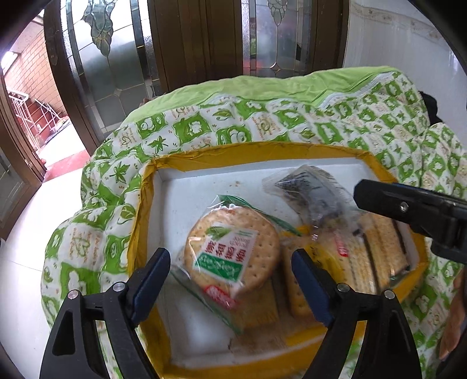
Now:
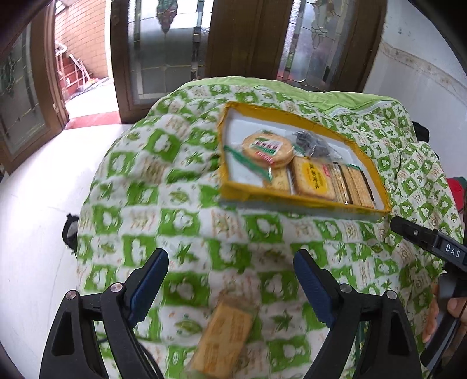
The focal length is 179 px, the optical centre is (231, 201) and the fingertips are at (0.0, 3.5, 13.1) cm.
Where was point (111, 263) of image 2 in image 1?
out of view
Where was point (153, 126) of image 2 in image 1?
[58, 258]
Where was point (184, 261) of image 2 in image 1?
out of view
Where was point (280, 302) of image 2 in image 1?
out of view
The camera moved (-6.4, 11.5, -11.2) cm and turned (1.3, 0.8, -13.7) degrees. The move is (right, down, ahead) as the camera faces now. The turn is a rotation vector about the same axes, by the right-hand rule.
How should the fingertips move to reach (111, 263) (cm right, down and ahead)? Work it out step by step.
In image 1: out of view, so can't triangulate
Depth by eye ~ 15.3 cm
Right of the camera ~ -12.9 cm
Down from the camera ~ 6.7 cm
Offset = (right, down, depth) - fingertips = (-12.9, 6.7, 15.3) - (0.0, 3.5, 13.1) = (-12.9, 3.2, 2.2) cm
If I closed now, would that point be between the fingertips? no
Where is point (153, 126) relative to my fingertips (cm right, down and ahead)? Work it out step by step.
In image 1: (58, 258)
Lens distortion: too large to triangulate
Depth by eye ~ 20.8 cm
Right of the camera ~ -10.3 cm
Down from the camera ~ -9.9 cm
Offset = (right, down, depth) - fingertips = (-10.3, -9.9, 20.8) - (0.0, 3.5, 13.1) = (-10.3, -13.4, 7.7) cm
If I closed now, would that point be between the fingertips? no
